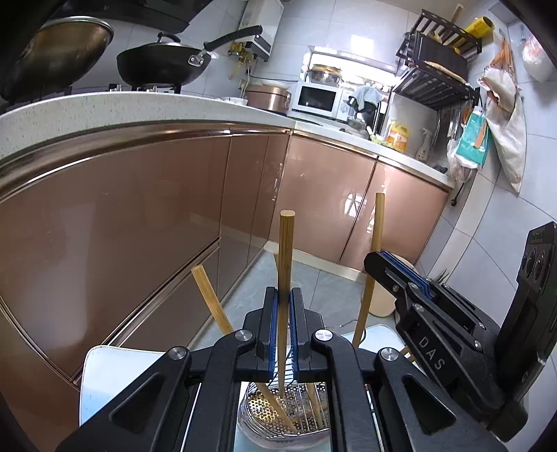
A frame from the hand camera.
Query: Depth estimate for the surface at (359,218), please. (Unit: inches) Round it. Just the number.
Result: 43
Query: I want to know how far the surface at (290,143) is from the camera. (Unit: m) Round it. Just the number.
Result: 1.02
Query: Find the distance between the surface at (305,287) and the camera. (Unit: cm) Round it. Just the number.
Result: 115
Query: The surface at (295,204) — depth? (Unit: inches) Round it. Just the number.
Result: 46
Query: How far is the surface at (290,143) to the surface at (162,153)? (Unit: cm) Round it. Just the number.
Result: 84
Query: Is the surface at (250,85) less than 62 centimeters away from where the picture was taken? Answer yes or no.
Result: no
